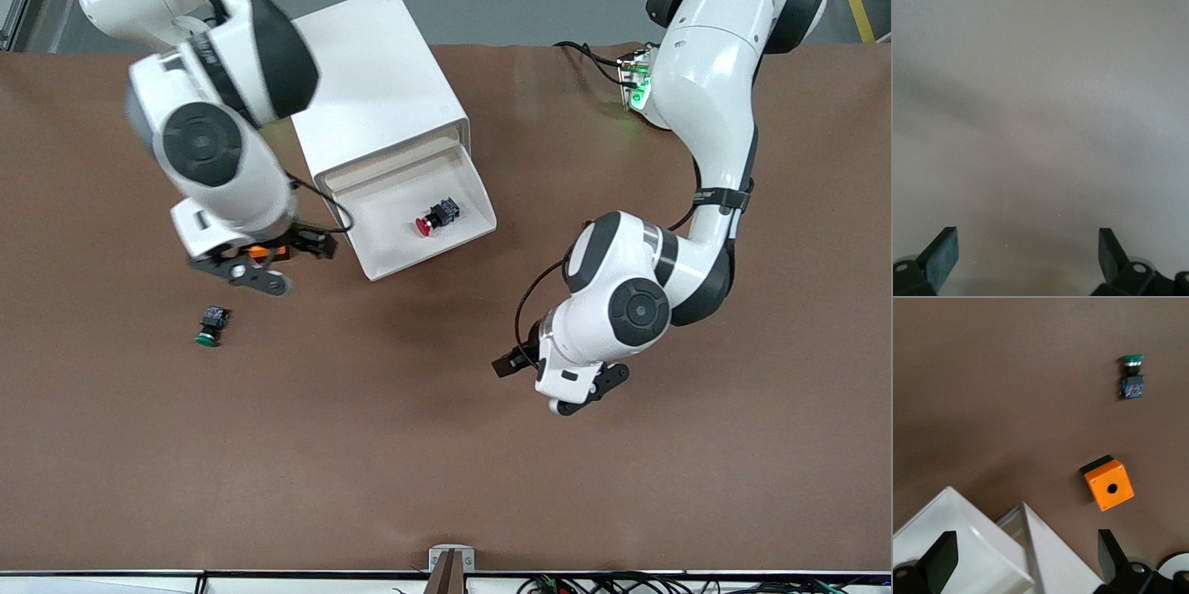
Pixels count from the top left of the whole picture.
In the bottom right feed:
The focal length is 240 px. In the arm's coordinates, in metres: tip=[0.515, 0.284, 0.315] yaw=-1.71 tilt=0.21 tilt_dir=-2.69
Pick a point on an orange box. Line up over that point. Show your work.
Orange box: pixel (1108, 482)
Going straight down, the gripper lands at: (1017, 431)
Offset right in the picture ≈ 0.169 m
Offset up in the picture ≈ -0.094 m
Picture right, in the arm's axes = (cos(yaw), sin(yaw)) = (cos(-1.71), sin(-1.71)) = (-0.139, -0.990)
Picture up, in the arm's axes = (-sin(yaw), cos(yaw)) = (0.990, -0.139)
Move = offset right × picture right + offset up × picture up = 0.169 × (-0.139, -0.990) + (-0.094) × (0.990, -0.139) = (-0.117, -0.154) m
New position = tip + move = (0.515, 0.284) + (-0.117, -0.154) = (0.398, 0.130) m
Length of the move = √((-0.117)² + (-0.154)²) = 0.193 m
Lined up before the move (within 0.02 m)? 0.193 ≥ 0.02, so no
